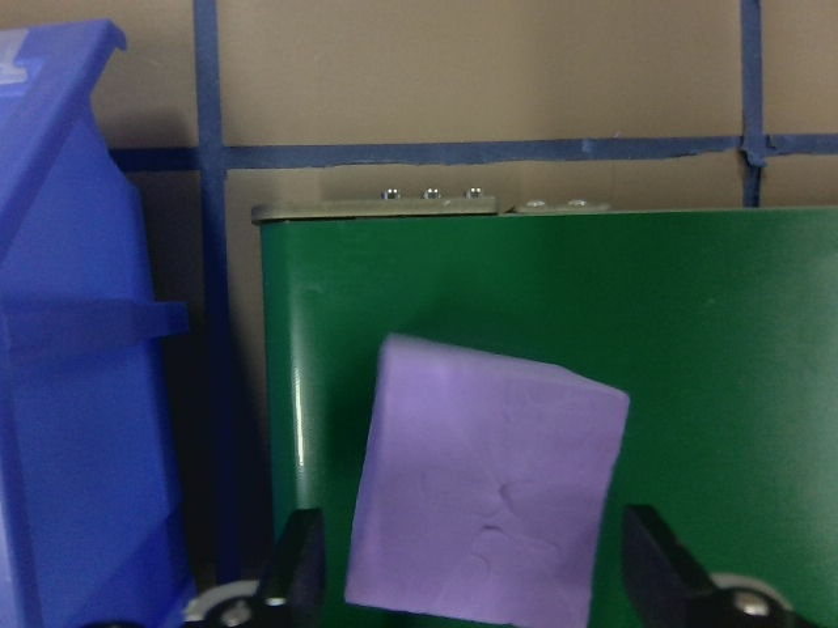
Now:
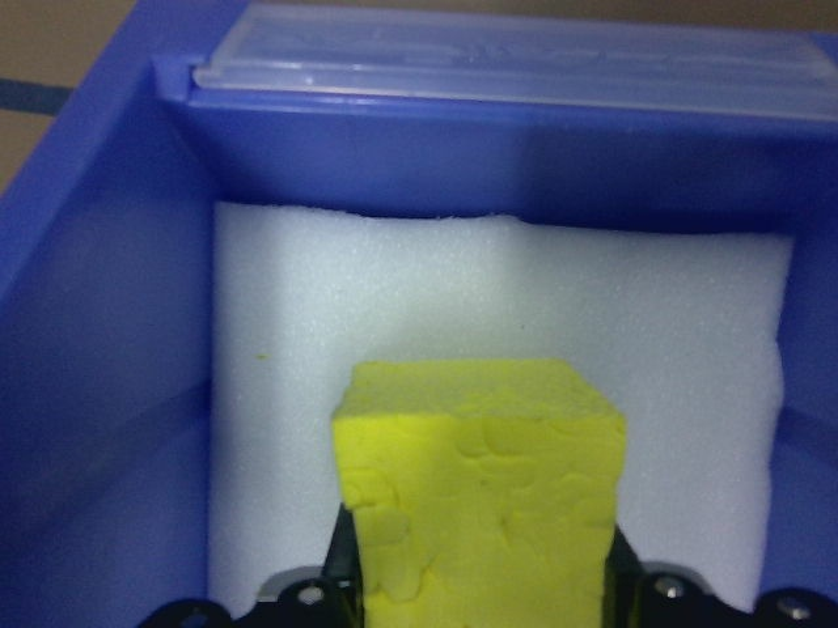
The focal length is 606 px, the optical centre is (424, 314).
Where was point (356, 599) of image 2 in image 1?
on the gripper
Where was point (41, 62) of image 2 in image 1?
out of view
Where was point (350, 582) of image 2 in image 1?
on the gripper
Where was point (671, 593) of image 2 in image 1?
on the gripper
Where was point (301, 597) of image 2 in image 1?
on the gripper
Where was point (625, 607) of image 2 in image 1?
on the gripper
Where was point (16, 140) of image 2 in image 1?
out of view
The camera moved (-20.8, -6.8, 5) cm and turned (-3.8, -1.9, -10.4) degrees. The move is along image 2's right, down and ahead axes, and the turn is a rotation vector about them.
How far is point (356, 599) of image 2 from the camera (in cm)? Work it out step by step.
In image 1: it moves with the camera, so can't triangulate
Depth ≈ 11.5 cm
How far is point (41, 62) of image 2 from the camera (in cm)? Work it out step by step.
In image 1: out of view, so can't triangulate
Depth ≈ 18.9 cm
